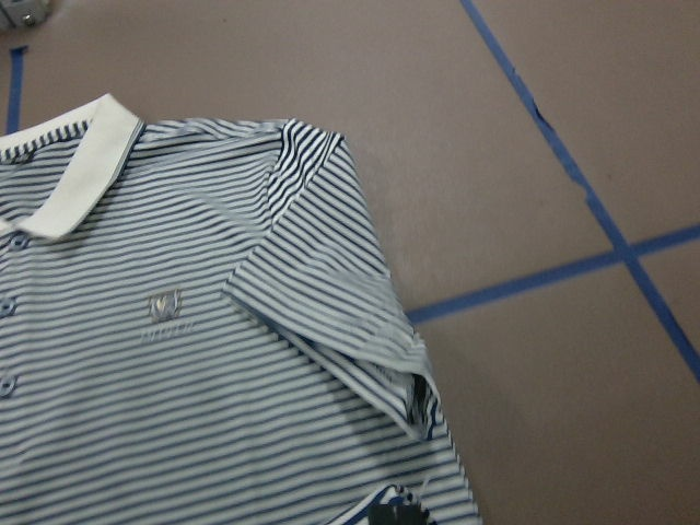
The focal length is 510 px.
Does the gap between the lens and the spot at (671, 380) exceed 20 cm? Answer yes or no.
yes
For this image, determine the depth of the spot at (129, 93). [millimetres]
It's 417 mm away.
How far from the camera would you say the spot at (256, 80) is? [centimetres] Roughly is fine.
That's 42 cm.
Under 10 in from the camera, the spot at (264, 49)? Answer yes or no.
no
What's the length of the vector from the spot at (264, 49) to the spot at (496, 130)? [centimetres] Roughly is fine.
Best guess: 21 cm.
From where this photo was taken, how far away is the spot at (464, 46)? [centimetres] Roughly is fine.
Roughly 43 cm.
